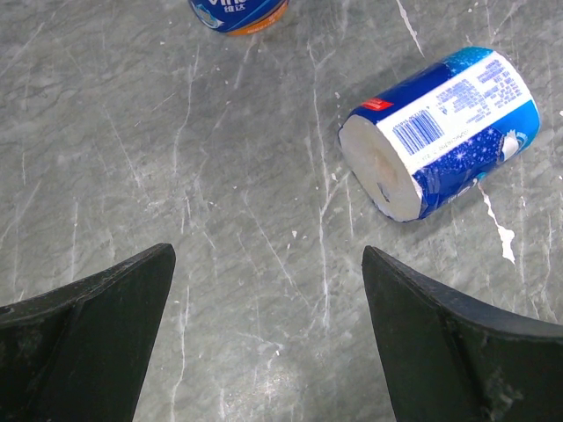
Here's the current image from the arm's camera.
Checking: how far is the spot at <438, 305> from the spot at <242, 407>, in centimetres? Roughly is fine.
Looks like 29 cm.

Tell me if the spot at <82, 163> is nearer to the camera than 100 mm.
Nope

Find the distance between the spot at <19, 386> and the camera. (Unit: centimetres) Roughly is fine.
That's 7 cm.

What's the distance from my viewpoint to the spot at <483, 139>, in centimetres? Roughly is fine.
24 cm from the camera.

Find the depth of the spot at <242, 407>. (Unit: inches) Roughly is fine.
It's about 12 in away.

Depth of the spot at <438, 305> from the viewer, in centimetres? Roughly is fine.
Close to 9 cm.

